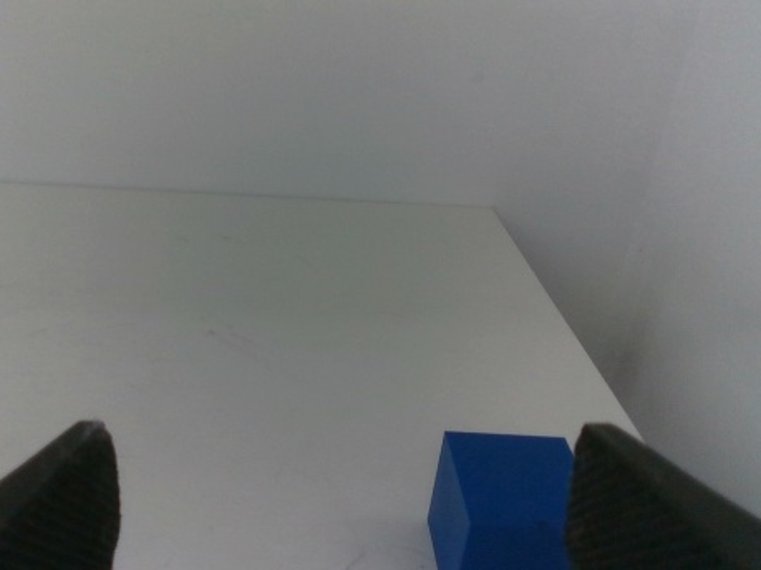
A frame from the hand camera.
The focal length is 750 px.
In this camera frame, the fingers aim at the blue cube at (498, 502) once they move down.
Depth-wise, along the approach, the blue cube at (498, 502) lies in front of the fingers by 0.122 m.
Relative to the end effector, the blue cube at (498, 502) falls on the right.
